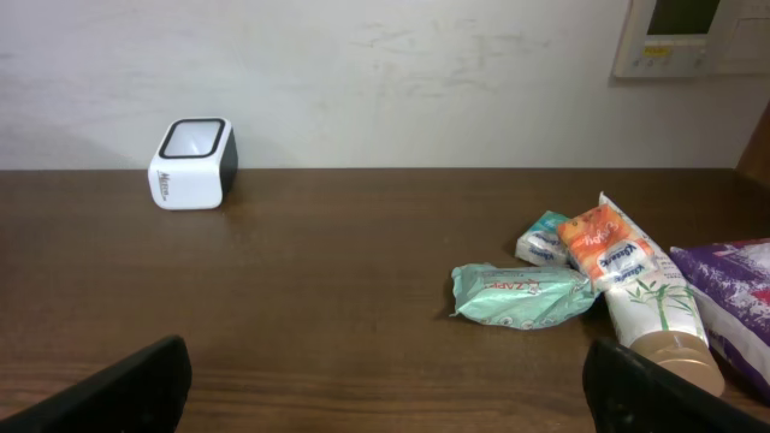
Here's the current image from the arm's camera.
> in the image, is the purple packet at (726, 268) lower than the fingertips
no
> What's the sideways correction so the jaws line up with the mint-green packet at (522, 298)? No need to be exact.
right 11 centimeters
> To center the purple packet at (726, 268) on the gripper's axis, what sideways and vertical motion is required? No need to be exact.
right 27 centimeters / down 9 centimeters
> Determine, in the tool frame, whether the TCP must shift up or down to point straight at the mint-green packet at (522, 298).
down
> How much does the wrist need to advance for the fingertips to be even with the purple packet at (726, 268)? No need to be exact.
19 centimeters
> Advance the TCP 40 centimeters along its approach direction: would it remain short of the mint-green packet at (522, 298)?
no
